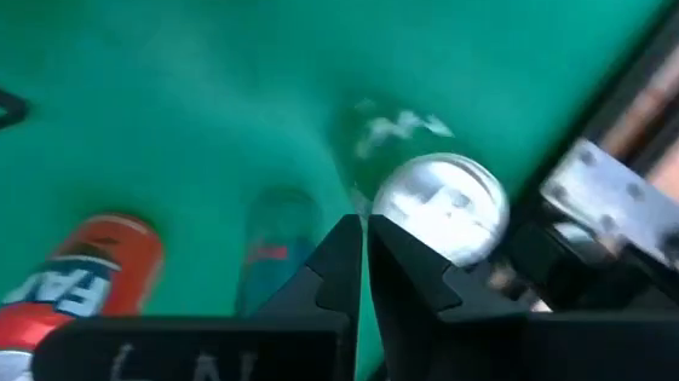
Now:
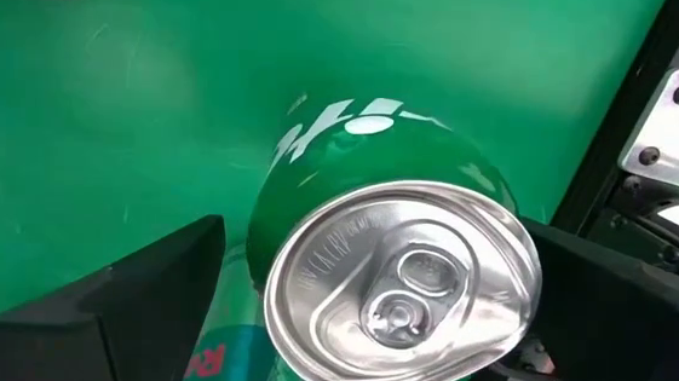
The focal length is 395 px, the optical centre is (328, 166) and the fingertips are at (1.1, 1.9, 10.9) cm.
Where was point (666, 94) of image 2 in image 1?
[576, 154]
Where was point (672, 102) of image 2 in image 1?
[580, 160]
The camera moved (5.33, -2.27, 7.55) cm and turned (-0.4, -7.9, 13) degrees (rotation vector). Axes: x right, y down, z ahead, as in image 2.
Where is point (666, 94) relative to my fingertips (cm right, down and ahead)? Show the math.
Match in image 1: (576, 154)
Lens distortion: small
With the camera's turn undone = (576, 154) rotated by (0.4, 7.9, -13) degrees = (649, 82)
Parallax in x = 649 - 666 = -17 px
Pixels from centre = 649 - 328 = 321 px
Depth = (focal length * move right - pixels from centre * move ahead) / parallax = (395 * 5.33 - 321 * 7.55) / (-17) = (2105.35 - 2423.55) / (-17) = -318.2 / (-17) = 18.7 cm
Right of the camera: about 16.2 cm
Down from the camera: about -3.5 cm
Offset = (right, down, depth) - fingertips = (16.2, -3.5, 18.7) - (1.1, 1.9, 10.9) = (15.1, -5.4, 7.8) cm
Is that point where the fingertips would close? no
